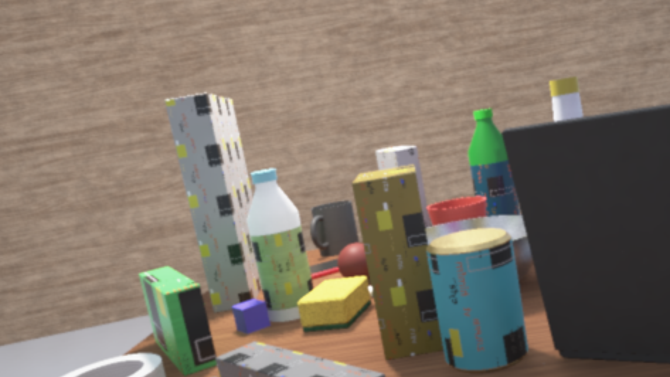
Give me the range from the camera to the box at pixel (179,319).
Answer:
68.1 centimeters
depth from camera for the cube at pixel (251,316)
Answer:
79.3 centimeters
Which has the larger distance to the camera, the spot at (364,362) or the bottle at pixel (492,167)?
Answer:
The bottle at pixel (492,167)
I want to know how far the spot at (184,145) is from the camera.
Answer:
90.7 centimeters
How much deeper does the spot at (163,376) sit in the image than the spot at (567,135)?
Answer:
22.2 centimeters
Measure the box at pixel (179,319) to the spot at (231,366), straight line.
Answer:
12.6 centimeters
